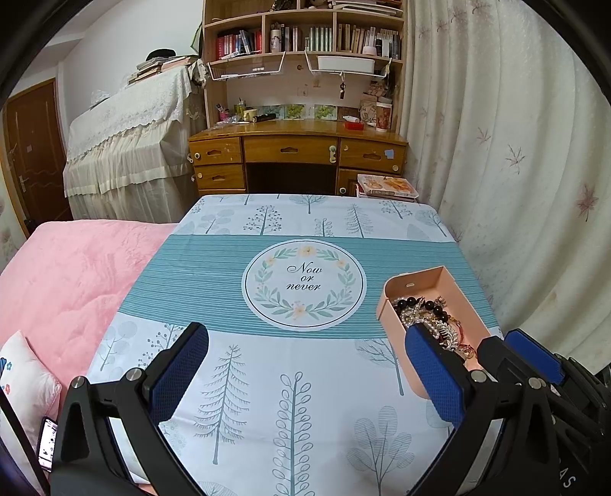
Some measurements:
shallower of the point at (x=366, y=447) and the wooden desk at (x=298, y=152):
point at (x=366, y=447)
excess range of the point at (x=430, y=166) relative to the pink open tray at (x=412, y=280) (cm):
52
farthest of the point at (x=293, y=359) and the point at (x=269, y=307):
point at (x=269, y=307)
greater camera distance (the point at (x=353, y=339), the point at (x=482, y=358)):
point at (x=353, y=339)
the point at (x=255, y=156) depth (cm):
112
